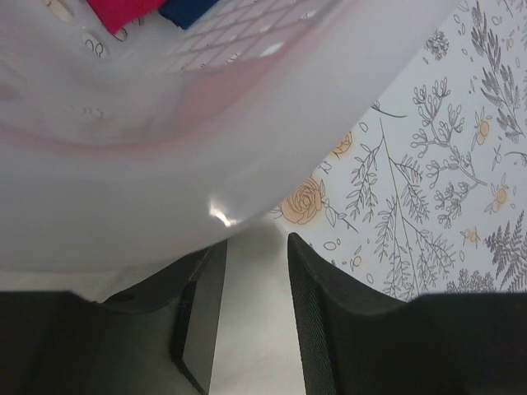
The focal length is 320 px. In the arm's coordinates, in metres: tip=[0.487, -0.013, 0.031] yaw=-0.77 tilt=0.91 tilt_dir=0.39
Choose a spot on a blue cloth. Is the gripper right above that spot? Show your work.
Blue cloth: at (184, 12)
Spot straight below the gripper: (244, 235)
Offset right in the picture ≈ -0.032 m
Offset up in the picture ≈ 0.093 m
Picture right, in the arm's axes = (cos(yaw), sin(yaw)) = (cos(-0.77), sin(-0.77)) = (0.718, -0.696)
Picture up, in the arm's axes = (-sin(yaw), cos(yaw)) = (0.696, 0.718)
Move = offset right × picture right + offset up × picture up = -0.032 × (0.718, -0.696) + 0.093 × (0.696, 0.718) = (0.042, 0.089) m
Target = tip + move = (0.487, -0.013) + (0.042, 0.089) = (0.529, 0.076) m
Distance to move = √(0.042² + 0.089²) = 0.098 m
Lined up (within 0.02 m)? 0.098 ≥ 0.02, so no
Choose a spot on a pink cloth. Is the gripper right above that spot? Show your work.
Pink cloth: at (114, 12)
Spot straight below the gripper: (244, 235)
Offset right in the picture ≈ -0.057 m
Offset up in the picture ≈ 0.086 m
Picture right, in the arm's axes = (cos(yaw), sin(yaw)) = (cos(-0.77), sin(-0.77)) = (0.718, -0.696)
Picture up, in the arm's axes = (-sin(yaw), cos(yaw)) = (0.696, 0.718)
Move = offset right × picture right + offset up × picture up = -0.057 × (0.718, -0.696) + 0.086 × (0.696, 0.718) = (0.019, 0.101) m
Target = tip + move = (0.487, -0.013) + (0.019, 0.101) = (0.506, 0.088) m
Distance to move = √(0.019² + 0.101²) = 0.103 m
Lined up (within 0.02 m)? 0.103 ≥ 0.02, so no
